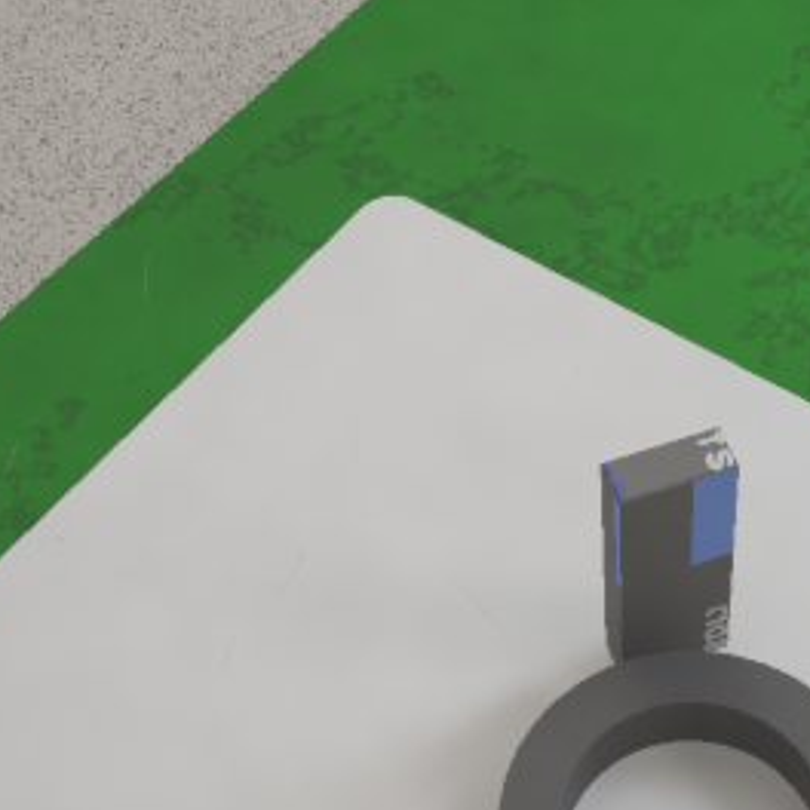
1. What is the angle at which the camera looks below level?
51 degrees.
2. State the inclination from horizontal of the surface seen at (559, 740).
0 degrees.
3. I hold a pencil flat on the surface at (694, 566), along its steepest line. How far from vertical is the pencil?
0 degrees.
